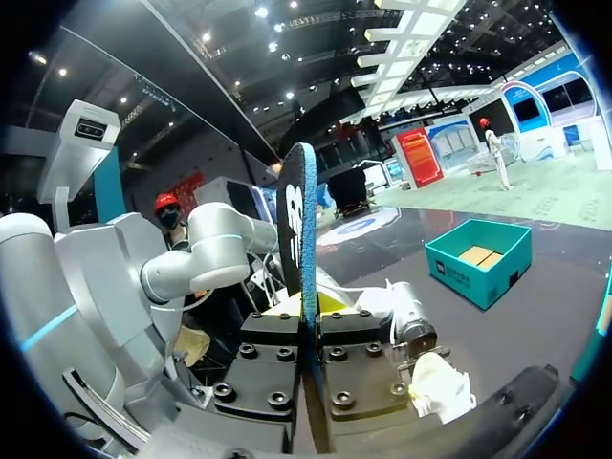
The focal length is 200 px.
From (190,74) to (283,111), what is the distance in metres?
3.829

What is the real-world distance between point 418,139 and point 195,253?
784.2 centimetres

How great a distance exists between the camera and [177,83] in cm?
366.5

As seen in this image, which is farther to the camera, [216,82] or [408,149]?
[408,149]

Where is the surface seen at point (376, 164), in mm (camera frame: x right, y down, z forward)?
(2573, -2172, 7473)

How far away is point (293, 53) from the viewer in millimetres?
4273

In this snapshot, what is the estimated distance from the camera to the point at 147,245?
1.416 feet

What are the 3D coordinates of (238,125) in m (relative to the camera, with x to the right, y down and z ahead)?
(-2.617, -3.442, 6.497)

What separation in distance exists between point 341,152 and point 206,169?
17.401 ft

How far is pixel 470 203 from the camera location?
3.215 m

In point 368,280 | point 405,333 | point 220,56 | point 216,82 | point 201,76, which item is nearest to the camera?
point 405,333

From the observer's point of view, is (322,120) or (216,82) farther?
(322,120)

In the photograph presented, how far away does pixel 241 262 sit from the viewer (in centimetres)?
41.6

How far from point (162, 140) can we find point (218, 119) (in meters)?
2.260

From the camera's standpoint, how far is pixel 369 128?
7.476 m

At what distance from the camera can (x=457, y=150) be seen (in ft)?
18.964

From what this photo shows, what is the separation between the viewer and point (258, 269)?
2393 millimetres

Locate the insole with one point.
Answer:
(298,249)
